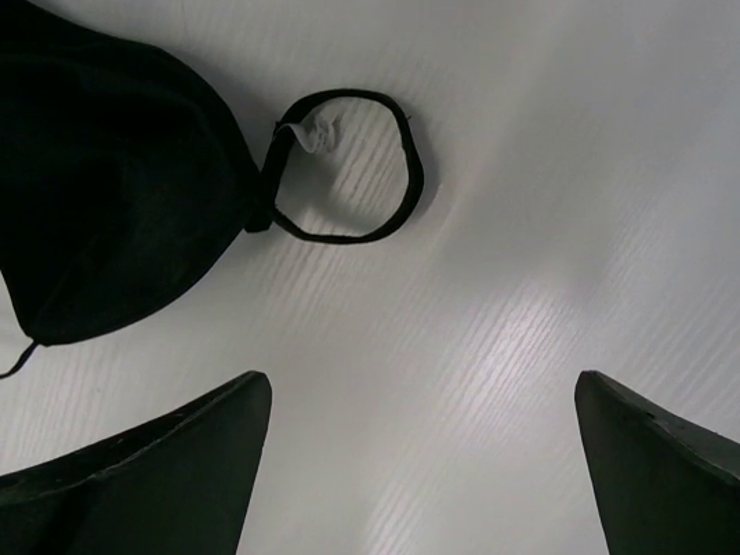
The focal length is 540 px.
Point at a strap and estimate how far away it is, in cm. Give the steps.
Position in the image: (283, 141)
Endpoints: (267, 154), (422, 179)
Size in the image = √((422 - 267)² + (179 - 154)²) = 157 px
Physical size ≈ 6.5 cm
Depth = focal length × physical size / size in the image = 540 × 6.5 / 157 = 22.4 cm
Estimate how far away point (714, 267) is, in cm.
22.1
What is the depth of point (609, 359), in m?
0.239
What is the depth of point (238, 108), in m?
0.227
